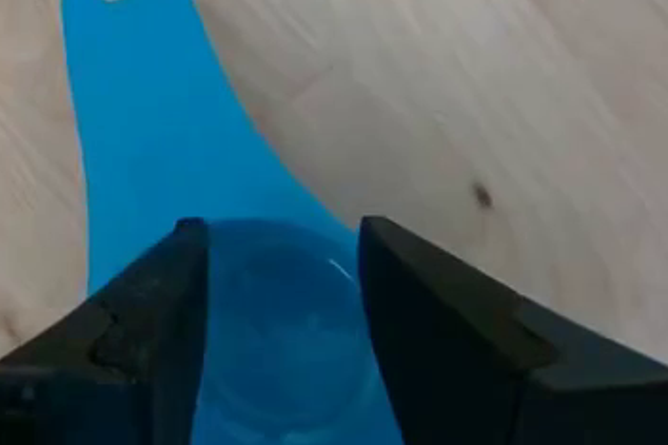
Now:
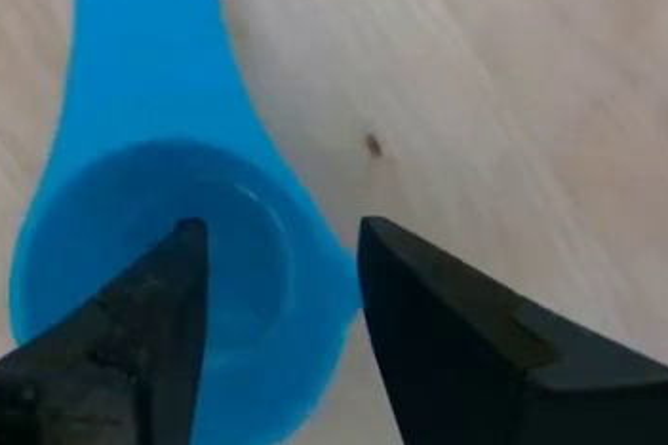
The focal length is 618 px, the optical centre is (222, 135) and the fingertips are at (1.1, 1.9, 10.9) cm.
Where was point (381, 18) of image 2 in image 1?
[488, 56]
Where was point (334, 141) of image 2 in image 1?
[439, 193]
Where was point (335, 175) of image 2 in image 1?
[441, 229]
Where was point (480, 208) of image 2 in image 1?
[603, 257]
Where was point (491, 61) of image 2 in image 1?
[616, 100]
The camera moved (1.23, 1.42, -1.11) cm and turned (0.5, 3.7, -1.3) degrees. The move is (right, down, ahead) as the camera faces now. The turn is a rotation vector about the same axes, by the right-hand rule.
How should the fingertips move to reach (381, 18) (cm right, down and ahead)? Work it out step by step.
Same point in image 1: (488, 56)
Lens distortion: small
With the camera's turn undone = (488, 56) rotated by (-0.5, -3.7, 1.3) degrees = (443, 69)
Shift in x = 443 - 381 = 62 px
Pixels from centre = 443 - 222 = 221 px
Depth = (focal length × move right - pixels from centre × move ahead) / shift = (618 × 1.23 - 221 × (-1.11)) / 62 = (760.14 - (-245.31)) / 62 = 1005.45 / 62 = 16.2 cm
Right of the camera = (x - centre x) × depth / focal length = (381 - 222) × 16.2 / 618 = 4.2 cm
Down from the camera = (y - centre y) × depth / focal length = (18 - 135) × 16.2 / 618 = -3.1 cm
From the fingertips = (right, down, depth) - fingertips = (4.2, -3.1, 16.2) - (1.1, 1.9, 10.9) = (3.1, -5.0, 5.3) cm
Between the fingers? no
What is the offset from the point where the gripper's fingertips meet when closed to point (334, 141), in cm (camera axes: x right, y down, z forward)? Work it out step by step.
Same point in image 1: (439, 193)
Lens distortion: small
With the camera's turn undone = (439, 193) rotated by (-0.5, -3.7, 1.3) degrees = (394, 202)
Shift in y = 202 - 141 = 61 px
Pixels from centre = 202 - 135 = 67 px
Depth = (focal length × move down - pixels from centre × move ahead) / shift = (618 × 1.42 - 67 × (-1.11)) / 61 = (877.56 - (-74.37)) / 61 = 951.93 / 61 = 15.6 cm
Right of the camera = (x - centre x) × depth / focal length = (334 - 222) × 15.6 / 618 = 2.8 cm
Down from the camera = (y - centre y) × depth / focal length = (141 - 135) × 15.6 / 618 = 0.2 cm
From the fingertips = (right, down, depth) - fingertips = (2.8, 0.2, 15.6) - (1.1, 1.9, 10.9) = (1.7, -1.7, 4.7) cm
Between the fingers? no
